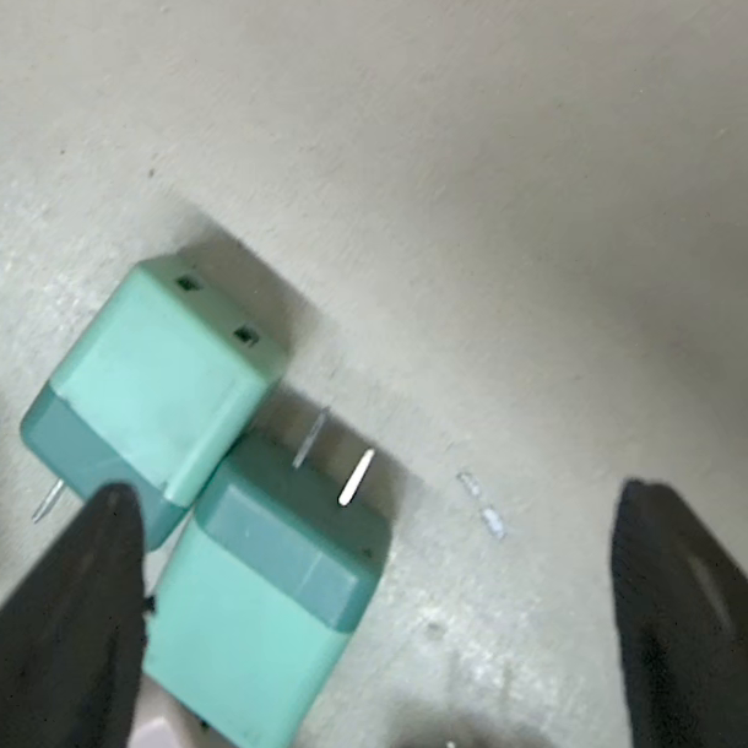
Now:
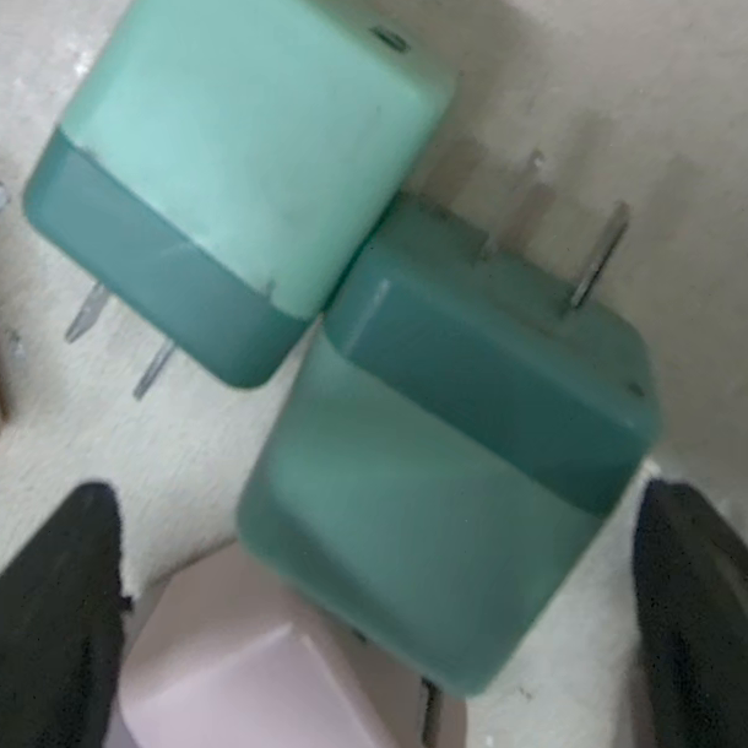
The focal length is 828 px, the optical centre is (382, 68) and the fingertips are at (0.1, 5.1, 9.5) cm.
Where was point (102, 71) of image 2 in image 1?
[78, 353]
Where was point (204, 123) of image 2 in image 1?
[134, 386]
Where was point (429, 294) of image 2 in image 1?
[257, 496]
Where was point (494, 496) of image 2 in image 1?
[286, 623]
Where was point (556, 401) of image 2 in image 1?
[328, 564]
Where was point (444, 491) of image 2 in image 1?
[257, 621]
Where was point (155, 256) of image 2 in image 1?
[97, 466]
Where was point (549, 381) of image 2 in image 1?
[325, 552]
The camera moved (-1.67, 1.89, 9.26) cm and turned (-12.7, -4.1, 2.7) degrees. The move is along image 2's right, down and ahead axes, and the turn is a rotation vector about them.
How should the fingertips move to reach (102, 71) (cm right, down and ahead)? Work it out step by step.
Same point in image 1: (78, 353)
Lens distortion: small, but non-square pixels can throw off triangulation
Depth ≈ 10.5 cm
Right of the camera = (x − centre x) × depth / focal length = (102 − 382) × 10.5 / 828 = -3.6 cm
Down from the camera = (y − centre y) × depth / focal length = (71 − 68) × 10.5 / 828 = 0.0 cm
From the fingertips = (right, down, depth) − fingertips = (-3.6, 0.0, 10.5) − (0.1, 5.1, 9.5) = (-3.7, -5.1, 1.0) cm
Is that point where the fingertips would close? no
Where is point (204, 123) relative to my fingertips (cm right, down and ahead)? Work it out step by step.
Same point in image 1: (134, 386)
Lens distortion: small, but non-square pixels can throw off triangulation
Depth ≈ 10.2 cm
Right of the camera = (x − centre x) × depth / focal length = (204 − 382) × 10.2 / 828 = -2.2 cm
Down from the camera = (y − centre y) × depth / focal length = (123 − 68) × 10.2 / 828 = 0.7 cm
From the fingertips = (right, down, depth) − fingertips = (-2.2, 0.7, 10.2) − (0.1, 5.1, 9.5) = (-2.3, -4.4, 0.7) cm
Is that point where the fingertips would close? no
